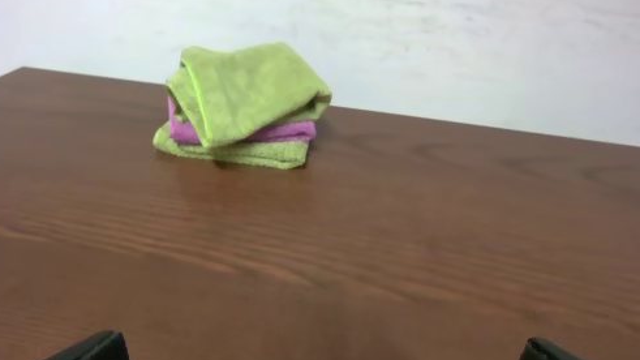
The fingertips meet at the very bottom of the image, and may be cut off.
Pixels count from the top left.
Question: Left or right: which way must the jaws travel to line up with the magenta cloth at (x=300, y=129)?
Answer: That's left.

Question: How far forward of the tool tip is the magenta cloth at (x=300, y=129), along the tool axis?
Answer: Around 0.384 m to go.

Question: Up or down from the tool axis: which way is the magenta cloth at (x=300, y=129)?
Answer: Shift down.

